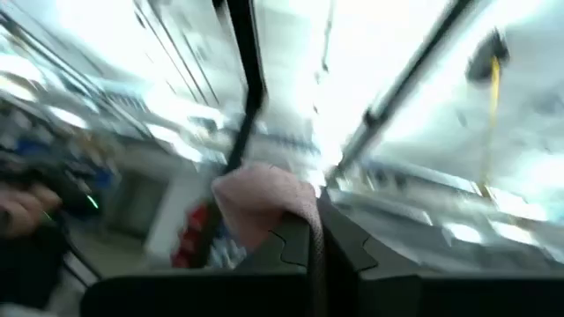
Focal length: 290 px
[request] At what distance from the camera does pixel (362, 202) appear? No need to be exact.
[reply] 4.90 m
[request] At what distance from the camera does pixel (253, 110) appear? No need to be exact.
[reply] 0.77 m
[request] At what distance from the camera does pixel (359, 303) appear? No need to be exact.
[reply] 0.06 m
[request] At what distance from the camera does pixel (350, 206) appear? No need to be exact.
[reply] 4.86 m
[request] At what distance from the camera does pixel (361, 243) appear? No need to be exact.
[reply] 0.07 m
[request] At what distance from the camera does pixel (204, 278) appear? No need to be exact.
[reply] 0.03 m
